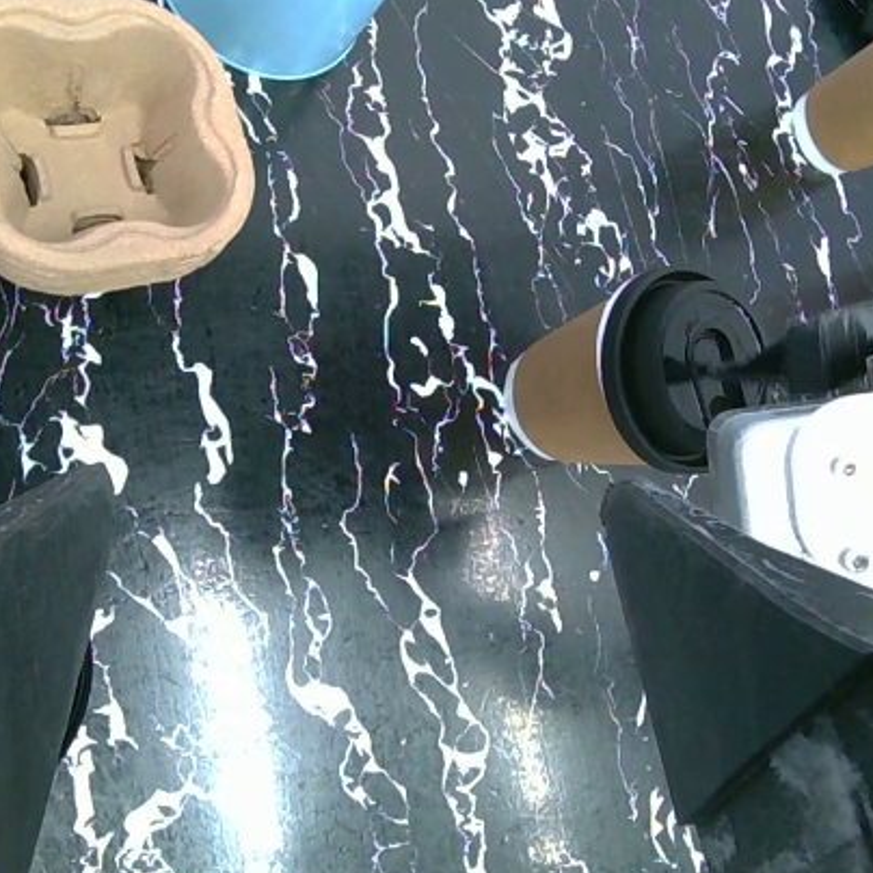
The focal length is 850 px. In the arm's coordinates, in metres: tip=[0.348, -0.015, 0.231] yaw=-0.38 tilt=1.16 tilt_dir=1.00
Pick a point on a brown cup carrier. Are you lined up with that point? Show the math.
Brown cup carrier: at (57, 145)
Going straight down, the gripper lands at: (146, 551)
Error right in the picture ≈ -0.053 m
Error up in the picture ≈ 0.155 m
Picture right, in the arm's axes = (cos(yaw), sin(yaw)) = (cos(-0.38), sin(-0.38)) = (0.929, -0.371)
Picture up, in the arm's axes = (-sin(yaw), cos(yaw)) = (0.371, 0.929)
Move = error right × picture right + error up × picture up = -0.053 × (0.929, -0.371) + 0.155 × (0.371, 0.929) = (0.008, 0.164) m
Target = tip + move = (0.348, -0.015) + (0.008, 0.164) = (0.356, 0.149) m
Length of the move = √(0.008² + 0.164²) = 0.164 m
Lined up (within 0.02 m)? 0.164 ≥ 0.02, so no
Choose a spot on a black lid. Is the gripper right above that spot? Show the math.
Black lid: at (677, 329)
Going straight down, the gripper lands at: (146, 551)
Error right in the picture ≈ 0.181 m
Error up in the picture ≈ 0.088 m
Picture right, in the arm's axes = (cos(yaw), sin(yaw)) = (cos(-0.38), sin(-0.38)) = (0.929, -0.371)
Picture up, in the arm's axes = (-sin(yaw), cos(yaw)) = (0.371, 0.929)
Move = error right × picture right + error up × picture up = 0.181 × (0.929, -0.371) + 0.088 × (0.371, 0.929) = (0.201, 0.015) m
Target = tip + move = (0.348, -0.015) + (0.201, 0.015) = (0.549, 0.000) m
Length of the move = √(0.201² + 0.015²) = 0.202 m
Lined up (within 0.02 m)? 0.202 ≥ 0.02, so no
